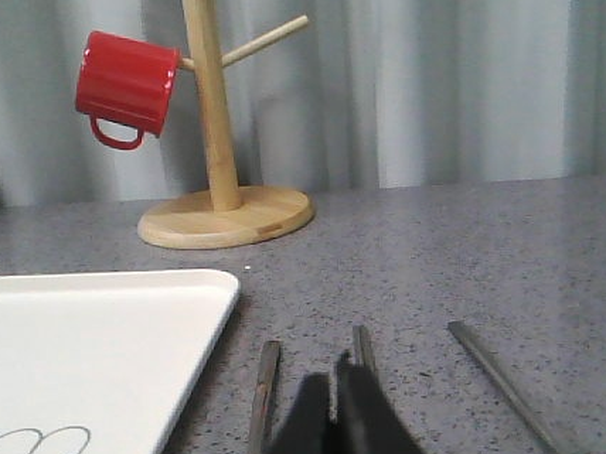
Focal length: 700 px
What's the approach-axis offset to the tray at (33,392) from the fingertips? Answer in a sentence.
Moving straight along its axis, the tool tip reaches the level of the tray at (33,392) after 202 millimeters.
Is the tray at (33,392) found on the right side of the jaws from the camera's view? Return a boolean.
False
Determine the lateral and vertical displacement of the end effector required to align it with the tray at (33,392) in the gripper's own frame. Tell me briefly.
Move the gripper 151 millimeters left and 128 millimeters down.
